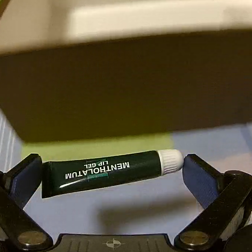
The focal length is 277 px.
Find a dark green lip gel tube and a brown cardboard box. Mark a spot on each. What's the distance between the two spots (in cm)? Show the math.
Dark green lip gel tube: pixel (103, 173), depth ≈ 12.9 cm
Brown cardboard box: pixel (169, 81), depth ≈ 20.1 cm
Gap in the image plane ≈ 6.6 cm
Depth gap = 20.1 - 12.9 = 7.2 cm
Straight-line distance = √(gap in the image plane² + depth gap²) = √(6.6² + 7.2²) = 9.8 cm
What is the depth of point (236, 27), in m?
0.164
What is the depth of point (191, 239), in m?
0.057
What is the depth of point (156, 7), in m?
0.399
